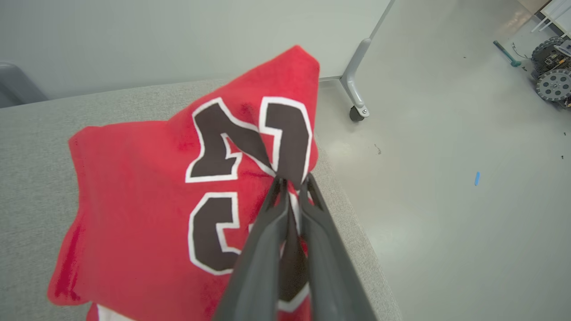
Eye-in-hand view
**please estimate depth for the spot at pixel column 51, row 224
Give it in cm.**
Its depth is about 20.2 centimetres.

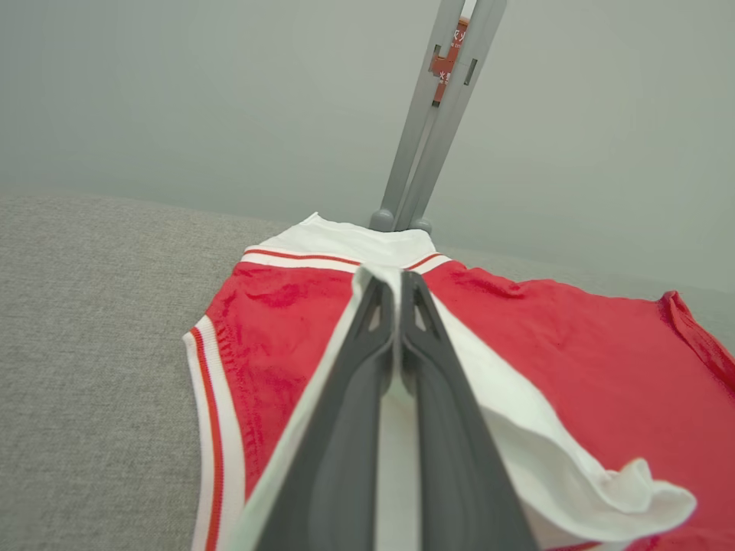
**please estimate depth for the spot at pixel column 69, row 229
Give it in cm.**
Its depth is about 24.3 centimetres.

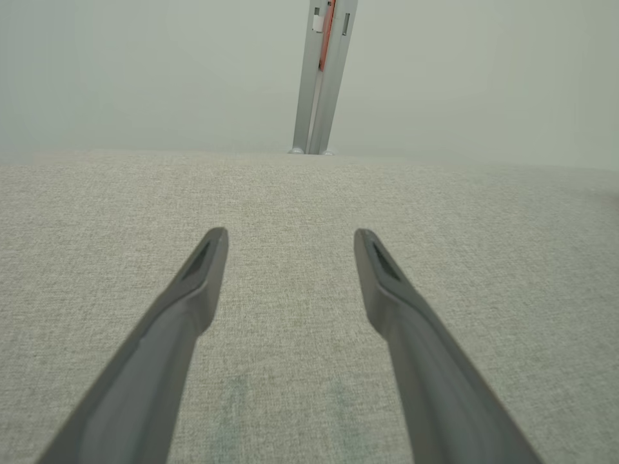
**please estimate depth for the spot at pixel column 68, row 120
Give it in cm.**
Its depth is about 54.0 centimetres.

